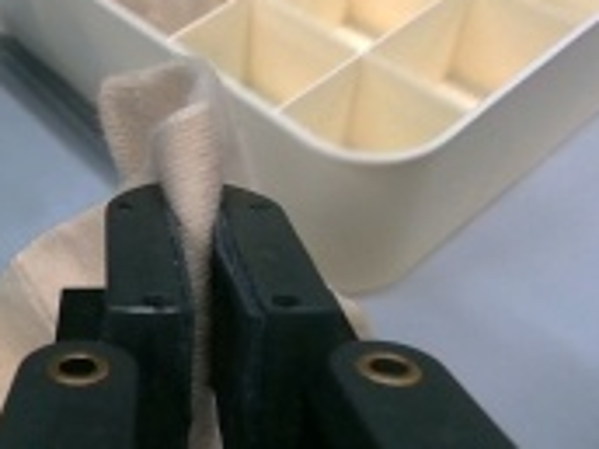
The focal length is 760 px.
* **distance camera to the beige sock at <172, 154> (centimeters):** 10.5
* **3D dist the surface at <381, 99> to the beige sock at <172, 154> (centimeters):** 18.3
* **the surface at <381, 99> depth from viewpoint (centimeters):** 27.9
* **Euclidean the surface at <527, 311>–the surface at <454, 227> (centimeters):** 3.6
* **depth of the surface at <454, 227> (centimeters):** 28.2
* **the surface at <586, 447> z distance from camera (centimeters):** 24.1
